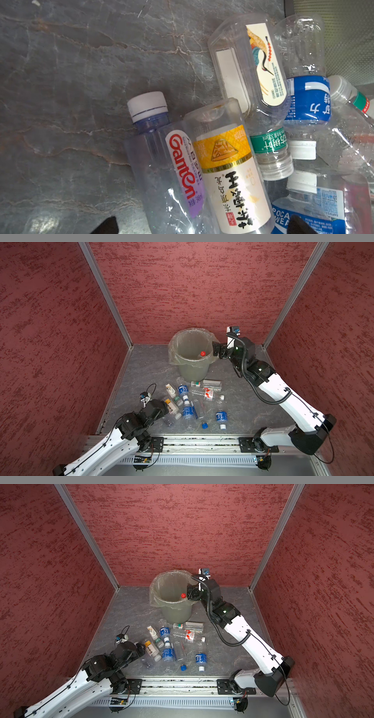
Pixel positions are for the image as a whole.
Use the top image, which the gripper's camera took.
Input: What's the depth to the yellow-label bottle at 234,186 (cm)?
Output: About 15.4 cm
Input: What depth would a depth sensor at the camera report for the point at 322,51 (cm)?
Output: About 20.6 cm
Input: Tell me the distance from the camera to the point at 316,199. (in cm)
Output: About 20.5 cm
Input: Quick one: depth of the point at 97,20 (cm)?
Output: About 19.0 cm
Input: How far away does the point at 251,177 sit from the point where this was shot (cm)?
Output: About 15.6 cm
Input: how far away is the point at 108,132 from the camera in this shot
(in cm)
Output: About 18.0 cm
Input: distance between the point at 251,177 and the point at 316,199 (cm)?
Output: About 11.8 cm
